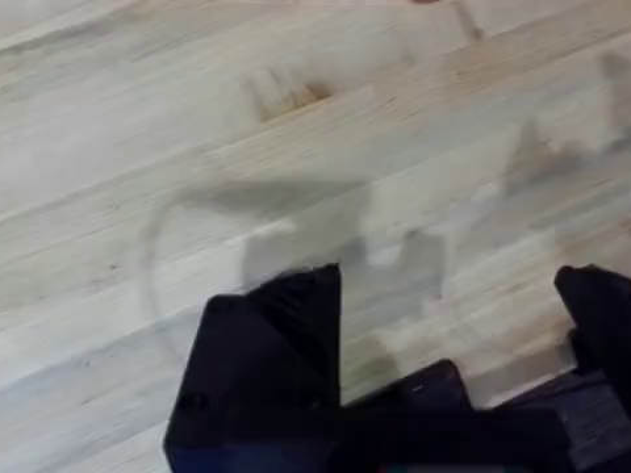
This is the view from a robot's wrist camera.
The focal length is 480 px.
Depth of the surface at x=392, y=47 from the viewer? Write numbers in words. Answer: forty-seven centimetres
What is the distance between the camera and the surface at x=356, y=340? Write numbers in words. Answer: forty-eight centimetres
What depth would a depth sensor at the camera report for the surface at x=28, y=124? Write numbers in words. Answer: forty-four centimetres
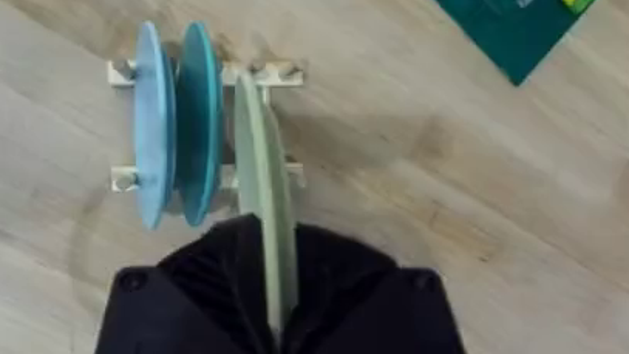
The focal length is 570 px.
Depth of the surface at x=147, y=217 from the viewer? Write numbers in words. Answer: thirty-one centimetres
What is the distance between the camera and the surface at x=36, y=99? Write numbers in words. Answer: thirty-five centimetres
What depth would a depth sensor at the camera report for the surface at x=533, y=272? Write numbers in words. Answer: forty-five centimetres
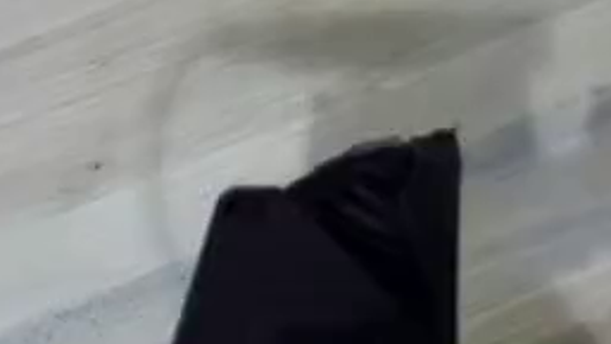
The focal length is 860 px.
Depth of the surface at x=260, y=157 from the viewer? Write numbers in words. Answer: forty-eight centimetres
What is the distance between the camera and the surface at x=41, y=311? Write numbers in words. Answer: fifty centimetres
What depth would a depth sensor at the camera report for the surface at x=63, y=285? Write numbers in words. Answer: fifty centimetres
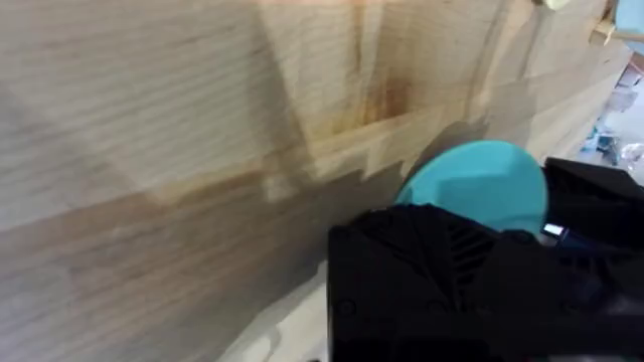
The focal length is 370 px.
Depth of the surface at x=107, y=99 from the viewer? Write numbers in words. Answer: eight centimetres
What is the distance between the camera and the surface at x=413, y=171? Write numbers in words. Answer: twenty centimetres
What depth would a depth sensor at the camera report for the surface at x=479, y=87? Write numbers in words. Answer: twenty-two centimetres
